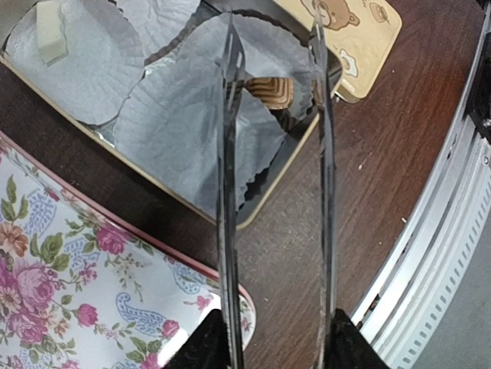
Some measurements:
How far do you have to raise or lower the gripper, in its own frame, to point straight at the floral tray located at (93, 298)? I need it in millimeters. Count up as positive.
-34

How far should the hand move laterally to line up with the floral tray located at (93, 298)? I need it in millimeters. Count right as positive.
-109

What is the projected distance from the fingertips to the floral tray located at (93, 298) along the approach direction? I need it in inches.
1.1

